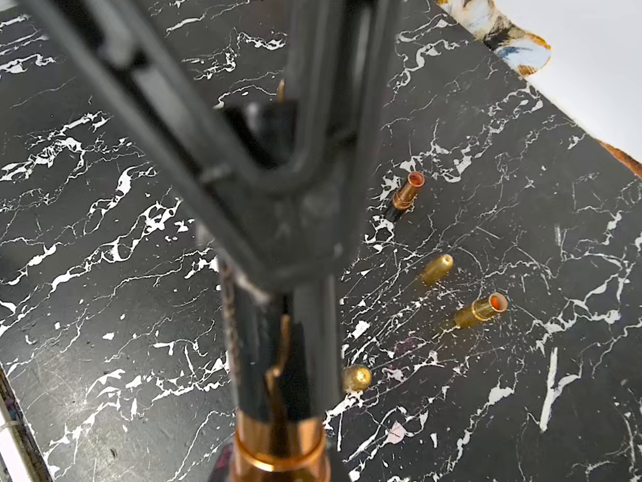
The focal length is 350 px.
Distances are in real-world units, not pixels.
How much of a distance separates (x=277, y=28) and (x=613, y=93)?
450mm

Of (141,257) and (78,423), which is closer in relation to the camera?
(78,423)

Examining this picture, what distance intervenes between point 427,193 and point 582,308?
199 mm

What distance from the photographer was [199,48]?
46.8 centimetres

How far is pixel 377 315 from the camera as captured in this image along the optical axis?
1.182 feet

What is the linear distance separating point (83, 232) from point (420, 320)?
359mm

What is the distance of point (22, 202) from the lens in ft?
1.115

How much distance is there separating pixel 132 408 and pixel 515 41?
66.6 centimetres

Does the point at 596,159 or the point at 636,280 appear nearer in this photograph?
the point at 636,280

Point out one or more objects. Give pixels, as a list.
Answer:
- copper band (278,465)

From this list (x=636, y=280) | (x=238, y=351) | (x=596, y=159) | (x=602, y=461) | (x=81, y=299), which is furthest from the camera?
(x=596, y=159)

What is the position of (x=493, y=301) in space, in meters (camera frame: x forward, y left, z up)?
(0.328, -0.152, -0.052)

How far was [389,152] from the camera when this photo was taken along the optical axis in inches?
17.67

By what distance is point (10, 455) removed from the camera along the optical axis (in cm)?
25.3

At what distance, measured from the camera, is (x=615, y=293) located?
42.0cm

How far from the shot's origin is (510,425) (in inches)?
13.38

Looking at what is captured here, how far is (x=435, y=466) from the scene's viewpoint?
12.29 inches

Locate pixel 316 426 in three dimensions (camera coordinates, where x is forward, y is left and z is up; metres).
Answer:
(0.064, 0.001, -0.032)
